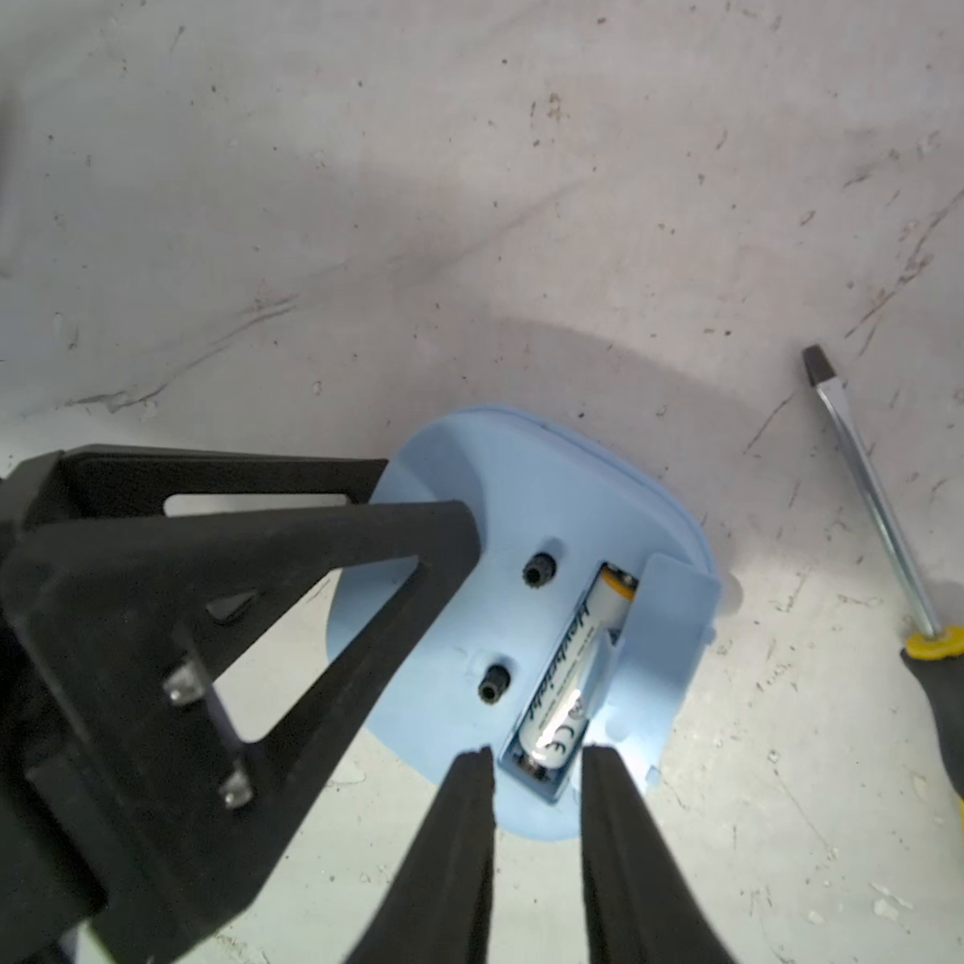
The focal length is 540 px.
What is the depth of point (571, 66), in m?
0.153
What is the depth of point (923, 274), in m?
0.135
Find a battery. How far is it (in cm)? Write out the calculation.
Location: (553, 725)
Opposite edges: (530, 774), (626, 574)
Apparent size = √((626 − 530)² + (774 − 574)²) = 222 px
Real size ≈ 5.5 cm
Distance = focal length × real size ÷ apparent size = 540 × 5.5 ÷ 222 = 13.4 cm
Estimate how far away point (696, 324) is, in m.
0.151
